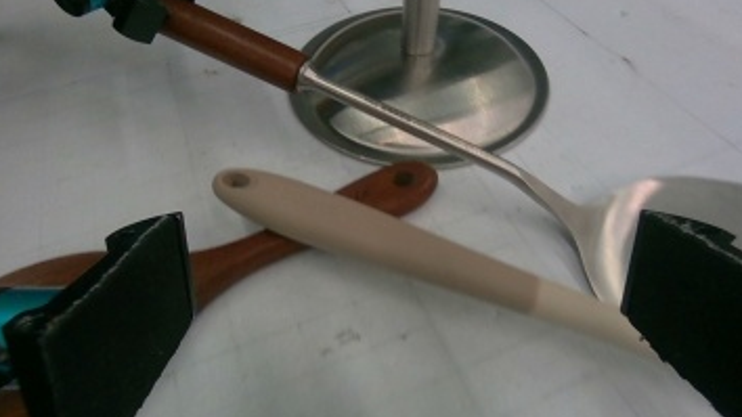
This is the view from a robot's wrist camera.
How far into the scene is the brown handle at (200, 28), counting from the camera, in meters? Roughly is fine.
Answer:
The camera is 0.19 meters from the brown handle at (200, 28).
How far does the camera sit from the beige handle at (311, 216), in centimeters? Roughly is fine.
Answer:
17 centimeters from the camera.
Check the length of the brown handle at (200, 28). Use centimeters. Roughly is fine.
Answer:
Best guess, 6 centimeters.
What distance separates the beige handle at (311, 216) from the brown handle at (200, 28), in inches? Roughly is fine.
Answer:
roughly 4 inches
